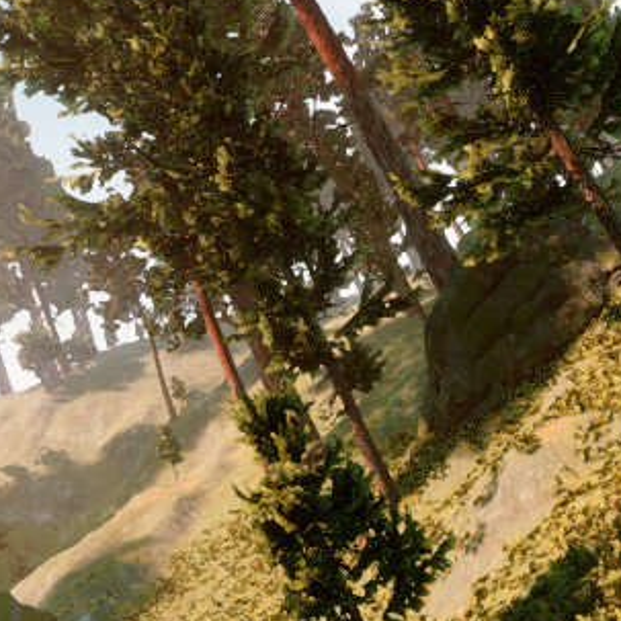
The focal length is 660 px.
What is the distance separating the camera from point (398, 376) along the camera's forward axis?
43.7 m

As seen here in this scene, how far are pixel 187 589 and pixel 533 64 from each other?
26131mm

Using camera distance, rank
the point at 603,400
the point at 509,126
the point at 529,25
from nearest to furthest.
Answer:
the point at 529,25 < the point at 603,400 < the point at 509,126

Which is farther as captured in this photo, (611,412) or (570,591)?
(611,412)

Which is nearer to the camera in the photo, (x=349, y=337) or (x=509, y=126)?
(x=509, y=126)

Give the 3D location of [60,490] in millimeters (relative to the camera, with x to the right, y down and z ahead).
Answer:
(-24719, 17106, 67488)

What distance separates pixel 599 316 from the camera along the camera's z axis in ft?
81.6

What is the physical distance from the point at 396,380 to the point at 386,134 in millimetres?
18042

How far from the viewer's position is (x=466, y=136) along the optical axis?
70.3 feet

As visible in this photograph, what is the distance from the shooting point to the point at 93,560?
39079 mm

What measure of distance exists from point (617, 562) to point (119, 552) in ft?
105

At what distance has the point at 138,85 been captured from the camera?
3043 centimetres

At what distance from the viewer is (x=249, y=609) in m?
26.3

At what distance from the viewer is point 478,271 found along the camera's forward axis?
26.9 meters

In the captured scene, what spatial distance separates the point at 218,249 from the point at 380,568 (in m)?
19.0

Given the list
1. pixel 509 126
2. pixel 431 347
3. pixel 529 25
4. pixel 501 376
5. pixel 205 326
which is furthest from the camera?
pixel 205 326

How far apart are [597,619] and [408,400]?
27314 millimetres

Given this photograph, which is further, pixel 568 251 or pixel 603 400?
pixel 568 251

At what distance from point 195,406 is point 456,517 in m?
52.7

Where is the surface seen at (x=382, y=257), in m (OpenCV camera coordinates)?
(5.36, -4.33, 49.74)

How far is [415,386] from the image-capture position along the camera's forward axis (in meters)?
38.8

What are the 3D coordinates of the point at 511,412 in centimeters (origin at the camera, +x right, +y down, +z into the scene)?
(712, 342, 2463)

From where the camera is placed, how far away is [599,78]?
2005 cm
